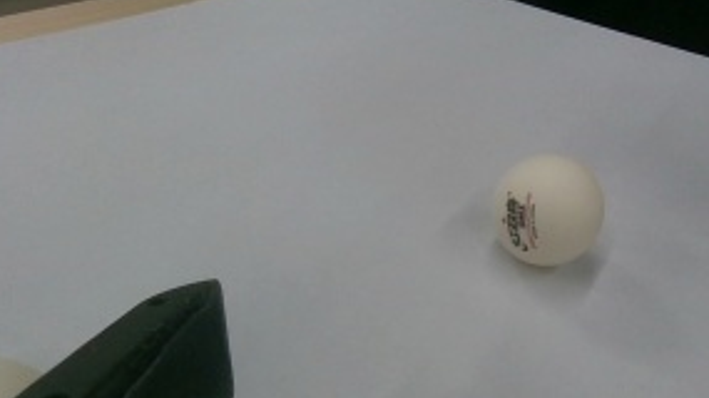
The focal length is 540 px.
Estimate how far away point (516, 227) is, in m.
0.183
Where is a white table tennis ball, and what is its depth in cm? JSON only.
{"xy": [548, 212], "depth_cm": 17.8}
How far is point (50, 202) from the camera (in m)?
0.203
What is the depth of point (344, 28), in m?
0.366
